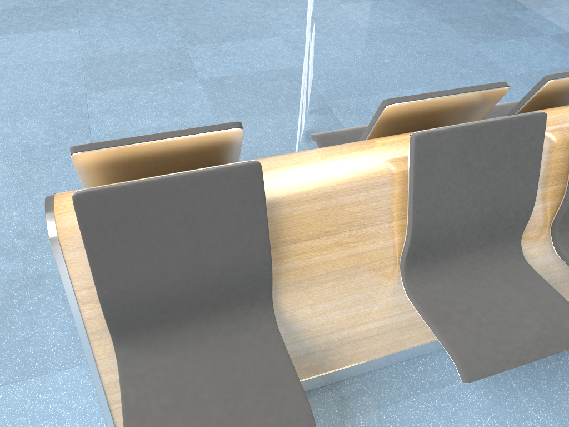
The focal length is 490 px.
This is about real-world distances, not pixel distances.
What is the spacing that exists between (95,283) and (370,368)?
1083 millimetres

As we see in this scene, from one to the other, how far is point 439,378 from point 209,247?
42.6 inches

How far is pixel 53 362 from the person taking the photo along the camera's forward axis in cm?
185

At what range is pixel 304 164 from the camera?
59.5 inches

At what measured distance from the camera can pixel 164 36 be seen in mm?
3813

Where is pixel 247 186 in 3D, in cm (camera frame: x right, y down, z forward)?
(-10, -7, 135)

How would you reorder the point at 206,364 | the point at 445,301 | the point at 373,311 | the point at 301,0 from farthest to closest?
1. the point at 301,0
2. the point at 373,311
3. the point at 445,301
4. the point at 206,364

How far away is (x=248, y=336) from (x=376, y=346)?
1.85 ft

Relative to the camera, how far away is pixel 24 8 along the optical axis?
4.07 metres

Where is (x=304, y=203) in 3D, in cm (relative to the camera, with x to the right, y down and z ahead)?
(6, -3, 150)

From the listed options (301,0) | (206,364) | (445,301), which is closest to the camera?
(206,364)

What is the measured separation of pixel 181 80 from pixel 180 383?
2.42 metres

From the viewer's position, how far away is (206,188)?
1.32 meters

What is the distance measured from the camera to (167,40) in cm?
376

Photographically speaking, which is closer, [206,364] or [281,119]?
[206,364]

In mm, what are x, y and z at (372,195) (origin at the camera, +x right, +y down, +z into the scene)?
(279, -56, 1572)

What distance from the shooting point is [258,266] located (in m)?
1.45

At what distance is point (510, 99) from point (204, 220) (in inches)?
111

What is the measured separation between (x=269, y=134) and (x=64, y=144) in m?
1.17

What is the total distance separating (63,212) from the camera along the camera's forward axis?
132 cm

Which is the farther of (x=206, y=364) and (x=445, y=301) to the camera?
(x=445, y=301)

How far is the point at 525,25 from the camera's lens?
14.0ft

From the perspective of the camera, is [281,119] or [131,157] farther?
[281,119]
